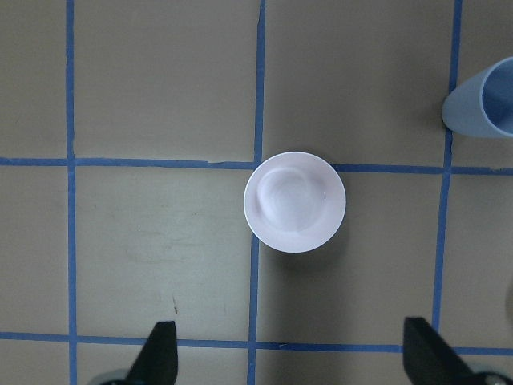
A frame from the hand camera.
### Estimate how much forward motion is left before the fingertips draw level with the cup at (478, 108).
226 millimeters

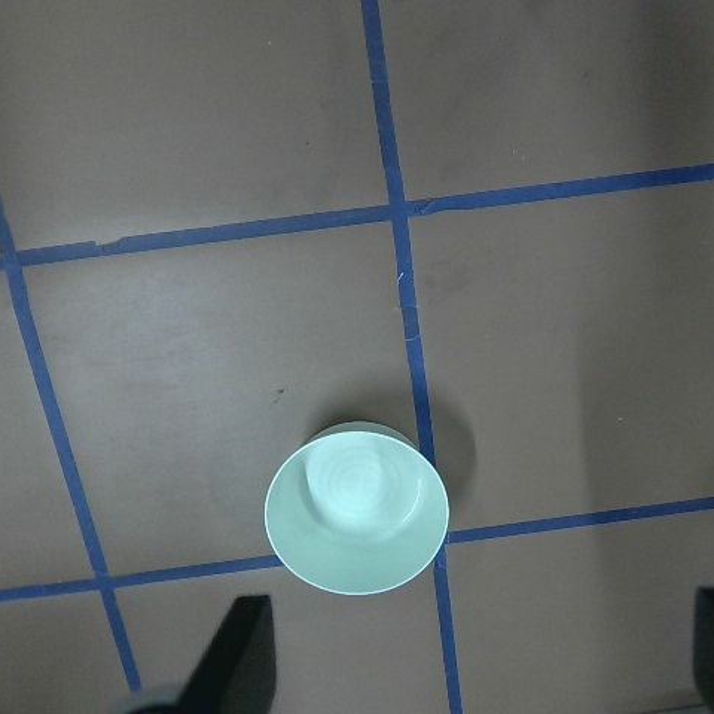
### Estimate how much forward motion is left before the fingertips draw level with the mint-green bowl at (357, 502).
324 millimeters

